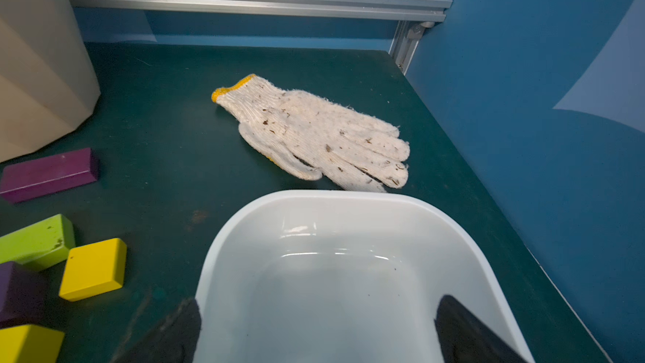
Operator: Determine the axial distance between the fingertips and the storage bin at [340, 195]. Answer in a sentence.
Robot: The approach-axis offset between the TCP and the storage bin at [340, 195] is 83 millimetres.
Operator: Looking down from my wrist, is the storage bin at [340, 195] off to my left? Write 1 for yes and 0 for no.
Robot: 0
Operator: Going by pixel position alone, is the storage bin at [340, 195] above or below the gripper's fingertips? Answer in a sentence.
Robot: In the frame, the storage bin at [340, 195] is above the gripper's fingertips.
